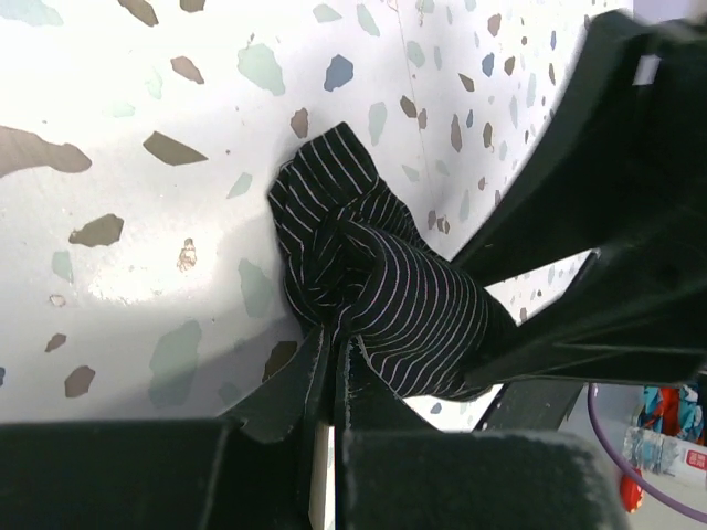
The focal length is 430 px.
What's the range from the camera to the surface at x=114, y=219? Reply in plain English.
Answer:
It's 115mm away.
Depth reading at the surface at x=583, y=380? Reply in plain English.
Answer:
166mm or so.
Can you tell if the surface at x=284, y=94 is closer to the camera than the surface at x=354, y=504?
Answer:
No.
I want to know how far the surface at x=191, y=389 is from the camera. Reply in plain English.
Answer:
Around 136mm.
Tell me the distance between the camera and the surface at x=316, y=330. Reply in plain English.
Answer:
About 139mm.
